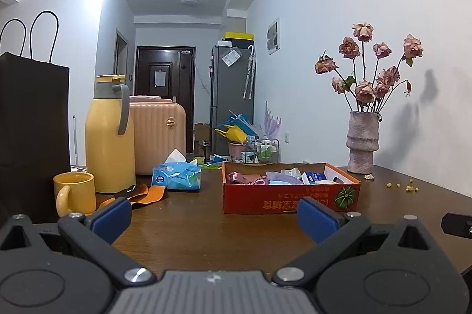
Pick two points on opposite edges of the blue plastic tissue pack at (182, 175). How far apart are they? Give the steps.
Physical span ~ 13.2 cm
Opposite edges: (152, 174), (200, 177)
Apparent span = sqrt((200 - 152)**2 + (177 - 174)**2) = 48 px
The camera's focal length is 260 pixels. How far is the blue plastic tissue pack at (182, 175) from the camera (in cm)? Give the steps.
Distance from the camera = focal length * physical span / apparent span = 260 * 13.2 / 48 = 71.5 cm
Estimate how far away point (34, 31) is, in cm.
257.5
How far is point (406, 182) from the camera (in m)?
0.753
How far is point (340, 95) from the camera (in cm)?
142.5
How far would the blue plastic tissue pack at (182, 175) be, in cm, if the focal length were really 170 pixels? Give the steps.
Distance from the camera = focal length * physical span / apparent span = 170 * 13.2 / 48 = 46.8 cm
